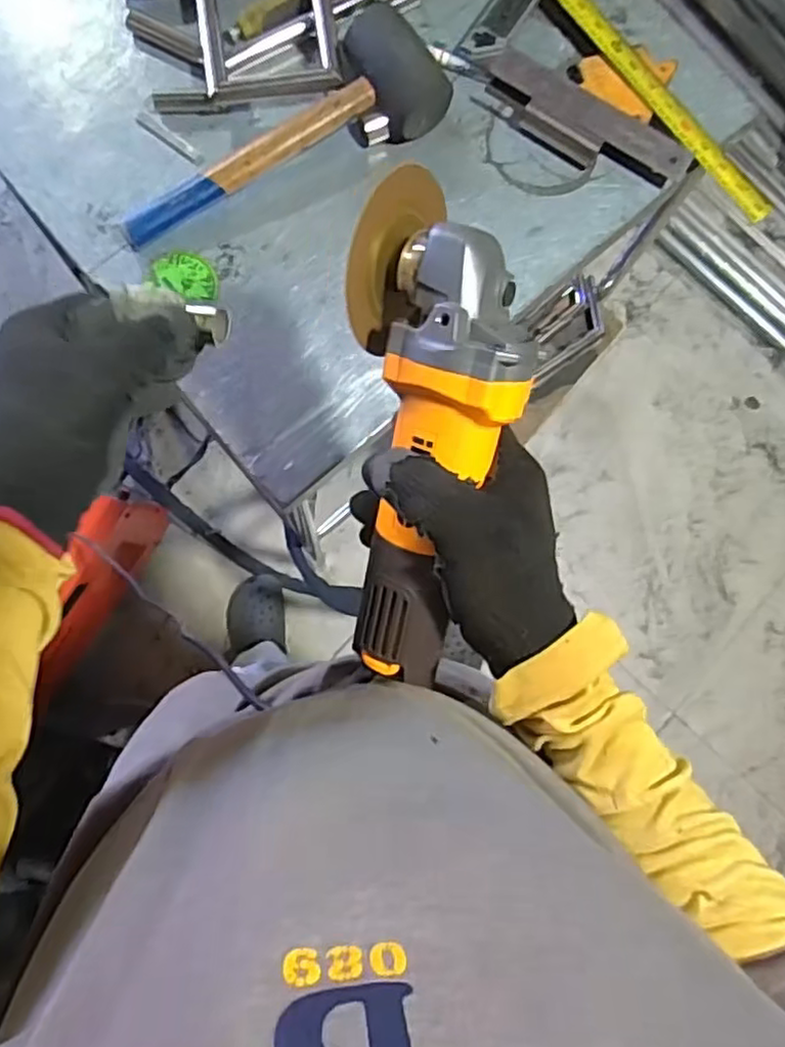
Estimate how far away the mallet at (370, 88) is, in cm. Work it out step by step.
Edge pixels: (132, 249), (398, 11)
Physical size ≈ 30.9 cm
Apparent size = √((398 - 132)² + (249 - 11)²) = 357 px
Focal length ≈ 680 px
Depth = focal length · physical size / apparent size = 680 · 30.9 / 357 = 58.9 cm
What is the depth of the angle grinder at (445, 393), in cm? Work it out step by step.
Edge pixels: (415, 163), (428, 685)
Physical size ≈ 29.0 cm
Apparent size = √((428 - 415)² + (685 - 163)²) = 522 px
Depth = focal length · physical size / apparent size = 680 · 29.0 / 522 = 37.8 cm
